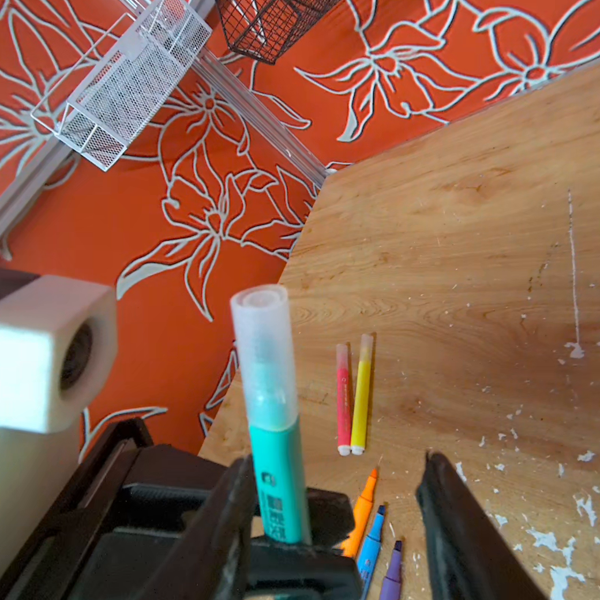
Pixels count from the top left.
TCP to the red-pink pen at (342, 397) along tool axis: 28.7 cm
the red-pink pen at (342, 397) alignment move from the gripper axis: 0.8 cm to the right / 27.4 cm down
